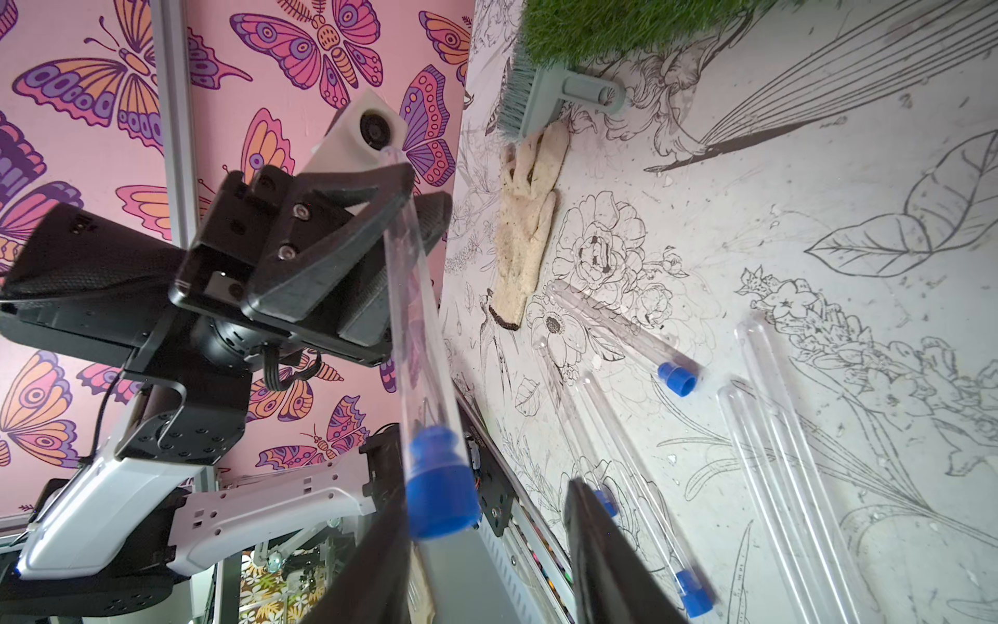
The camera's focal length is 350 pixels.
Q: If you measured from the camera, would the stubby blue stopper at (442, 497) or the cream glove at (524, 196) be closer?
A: The stubby blue stopper.
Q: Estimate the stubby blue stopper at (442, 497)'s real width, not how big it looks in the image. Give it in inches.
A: 0.6 inches.
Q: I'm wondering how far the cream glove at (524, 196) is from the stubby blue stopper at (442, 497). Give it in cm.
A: 34.9 centimeters.
